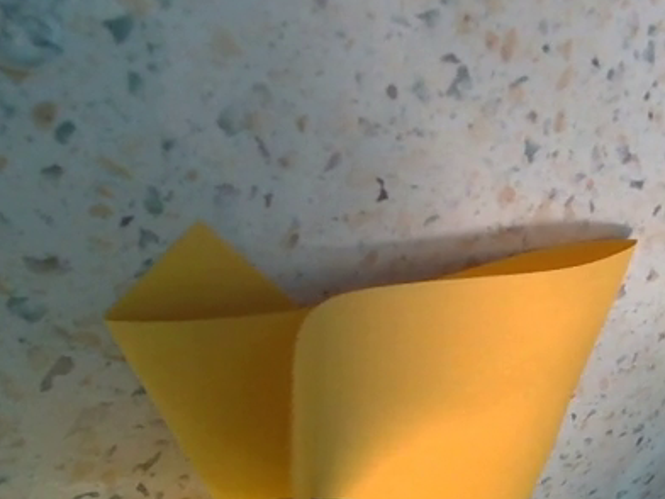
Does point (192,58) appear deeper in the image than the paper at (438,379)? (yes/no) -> no
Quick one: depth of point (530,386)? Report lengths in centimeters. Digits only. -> 11
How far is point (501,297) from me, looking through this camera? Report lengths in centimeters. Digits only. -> 10
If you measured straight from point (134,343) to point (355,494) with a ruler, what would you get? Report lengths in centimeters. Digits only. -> 5
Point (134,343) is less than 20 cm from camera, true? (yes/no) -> yes
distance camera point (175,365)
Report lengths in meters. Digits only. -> 0.08
